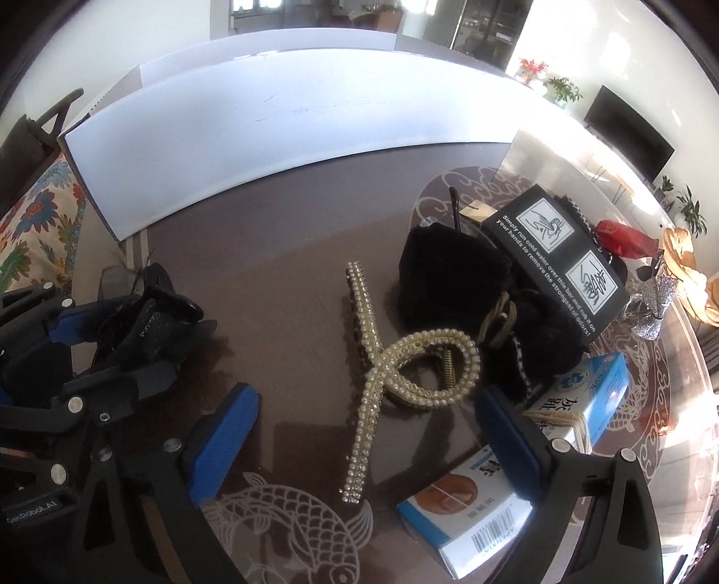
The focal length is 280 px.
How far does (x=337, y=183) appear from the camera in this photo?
0.20m

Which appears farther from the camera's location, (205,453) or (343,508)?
(343,508)

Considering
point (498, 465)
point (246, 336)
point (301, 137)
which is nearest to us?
point (498, 465)

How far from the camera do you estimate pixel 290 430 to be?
11.1 cm

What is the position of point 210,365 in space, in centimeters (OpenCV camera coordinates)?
(-7.5, 2.8, 11.9)

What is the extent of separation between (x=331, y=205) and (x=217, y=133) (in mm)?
96

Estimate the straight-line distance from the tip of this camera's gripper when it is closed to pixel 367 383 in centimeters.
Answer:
2.9

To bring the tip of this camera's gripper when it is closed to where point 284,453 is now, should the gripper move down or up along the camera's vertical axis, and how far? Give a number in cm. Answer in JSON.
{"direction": "down", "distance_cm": 2.7}

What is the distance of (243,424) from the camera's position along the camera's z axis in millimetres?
97

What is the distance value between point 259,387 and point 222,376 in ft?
0.07

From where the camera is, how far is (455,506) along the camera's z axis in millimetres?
76

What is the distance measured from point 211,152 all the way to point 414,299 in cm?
16.1

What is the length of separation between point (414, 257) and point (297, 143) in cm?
13.2

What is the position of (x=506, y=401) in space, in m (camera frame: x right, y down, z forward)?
(0.056, 0.036, 0.094)

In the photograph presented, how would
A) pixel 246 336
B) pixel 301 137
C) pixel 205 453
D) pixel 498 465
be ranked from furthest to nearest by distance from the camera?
pixel 301 137, pixel 246 336, pixel 498 465, pixel 205 453

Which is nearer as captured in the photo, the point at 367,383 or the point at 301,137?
the point at 367,383

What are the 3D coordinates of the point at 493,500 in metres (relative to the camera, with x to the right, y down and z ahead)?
(0.045, 0.067, 0.072)

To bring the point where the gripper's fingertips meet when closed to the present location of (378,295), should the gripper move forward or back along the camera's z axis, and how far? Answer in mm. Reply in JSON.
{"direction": "forward", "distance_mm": 22}

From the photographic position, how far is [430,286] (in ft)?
0.42

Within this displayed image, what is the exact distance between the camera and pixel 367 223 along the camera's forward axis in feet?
0.58

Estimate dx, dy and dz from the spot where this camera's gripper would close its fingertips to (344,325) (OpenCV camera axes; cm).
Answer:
(-1.1, -2.8, 1.1)

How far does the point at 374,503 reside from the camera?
0.328 feet

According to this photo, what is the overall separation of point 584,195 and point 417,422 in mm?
427

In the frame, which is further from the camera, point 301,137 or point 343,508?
point 301,137

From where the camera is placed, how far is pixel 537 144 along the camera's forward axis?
0.36 meters

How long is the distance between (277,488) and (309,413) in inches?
1.50

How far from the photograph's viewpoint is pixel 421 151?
0.24 meters
